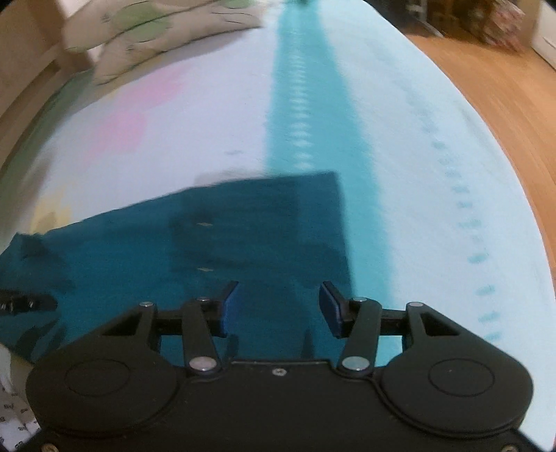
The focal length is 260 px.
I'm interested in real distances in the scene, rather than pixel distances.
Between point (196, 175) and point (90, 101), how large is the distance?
0.64 metres

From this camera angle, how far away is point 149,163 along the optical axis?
1.052ft

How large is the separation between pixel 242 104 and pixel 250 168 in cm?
12.5

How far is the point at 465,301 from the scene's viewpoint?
16.5 centimetres

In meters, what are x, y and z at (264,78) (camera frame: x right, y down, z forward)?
(-0.025, -0.234, 0.352)

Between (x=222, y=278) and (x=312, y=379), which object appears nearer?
(x=312, y=379)

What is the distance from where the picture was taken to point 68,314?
0.813 ft

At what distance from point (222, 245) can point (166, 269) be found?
6.6cm

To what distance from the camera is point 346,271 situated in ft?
0.66

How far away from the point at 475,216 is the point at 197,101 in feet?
1.33

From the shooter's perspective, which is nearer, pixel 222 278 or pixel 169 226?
pixel 222 278

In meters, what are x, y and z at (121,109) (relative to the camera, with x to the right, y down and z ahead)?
(-0.343, -0.260, 0.440)

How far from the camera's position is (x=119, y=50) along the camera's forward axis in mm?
490

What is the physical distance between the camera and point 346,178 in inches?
9.48

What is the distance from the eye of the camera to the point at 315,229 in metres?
0.22

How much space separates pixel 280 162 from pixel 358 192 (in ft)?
0.29

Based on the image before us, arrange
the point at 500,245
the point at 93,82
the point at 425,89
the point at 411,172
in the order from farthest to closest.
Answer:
the point at 93,82 → the point at 425,89 → the point at 411,172 → the point at 500,245

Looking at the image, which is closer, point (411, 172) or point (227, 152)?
point (411, 172)

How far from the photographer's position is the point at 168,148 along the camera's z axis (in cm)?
32.4

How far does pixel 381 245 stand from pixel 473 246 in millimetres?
89

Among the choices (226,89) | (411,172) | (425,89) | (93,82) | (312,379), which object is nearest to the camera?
(312,379)

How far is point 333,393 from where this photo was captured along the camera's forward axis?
4.7 centimetres

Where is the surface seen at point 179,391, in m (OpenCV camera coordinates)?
(-0.022, 0.035, 0.045)
